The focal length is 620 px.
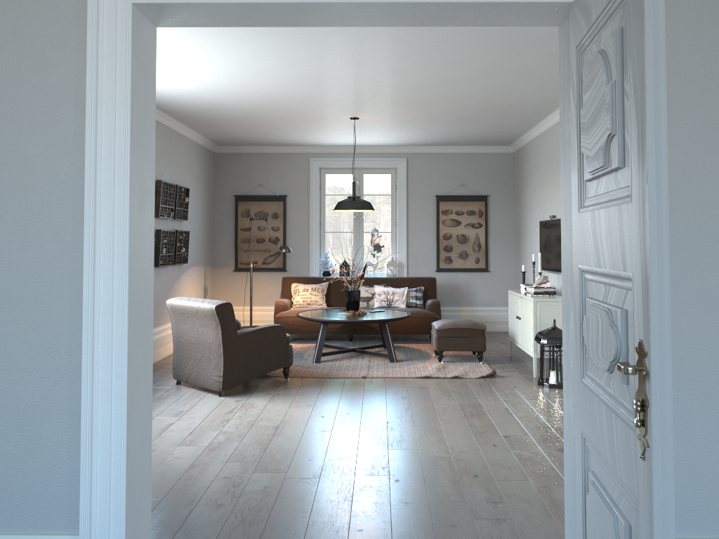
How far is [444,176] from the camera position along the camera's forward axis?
30.0ft

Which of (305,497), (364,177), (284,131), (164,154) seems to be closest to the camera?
(305,497)

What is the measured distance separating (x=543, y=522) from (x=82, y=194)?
2.44 m

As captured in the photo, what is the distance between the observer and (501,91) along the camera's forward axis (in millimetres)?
5802

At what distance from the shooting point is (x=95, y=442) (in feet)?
6.61

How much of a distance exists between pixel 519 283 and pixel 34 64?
7693 millimetres

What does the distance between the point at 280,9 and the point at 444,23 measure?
56 cm

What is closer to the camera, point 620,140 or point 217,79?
point 620,140

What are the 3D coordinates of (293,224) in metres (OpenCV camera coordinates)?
(-0.99, -0.61, 9.25)

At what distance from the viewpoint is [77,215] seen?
203 cm

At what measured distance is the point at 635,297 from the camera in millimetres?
1393

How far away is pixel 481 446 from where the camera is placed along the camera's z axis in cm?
401

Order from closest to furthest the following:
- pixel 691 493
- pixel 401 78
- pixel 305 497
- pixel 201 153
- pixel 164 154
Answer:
pixel 691 493 < pixel 305 497 < pixel 401 78 < pixel 164 154 < pixel 201 153

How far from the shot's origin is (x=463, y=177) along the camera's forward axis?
30.0 ft

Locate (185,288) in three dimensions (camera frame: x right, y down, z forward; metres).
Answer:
(-2.23, 0.29, 7.98)

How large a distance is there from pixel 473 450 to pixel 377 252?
218 inches

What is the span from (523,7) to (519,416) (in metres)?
3.39

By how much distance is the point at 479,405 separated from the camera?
5.00 metres

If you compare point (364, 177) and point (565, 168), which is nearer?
point (565, 168)

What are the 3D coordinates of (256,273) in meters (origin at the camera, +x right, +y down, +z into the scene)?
(-1.53, 0.12, 9.29)

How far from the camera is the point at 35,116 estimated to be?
2.03 metres

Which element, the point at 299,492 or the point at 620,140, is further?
the point at 299,492

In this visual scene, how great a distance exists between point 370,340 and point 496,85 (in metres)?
3.86
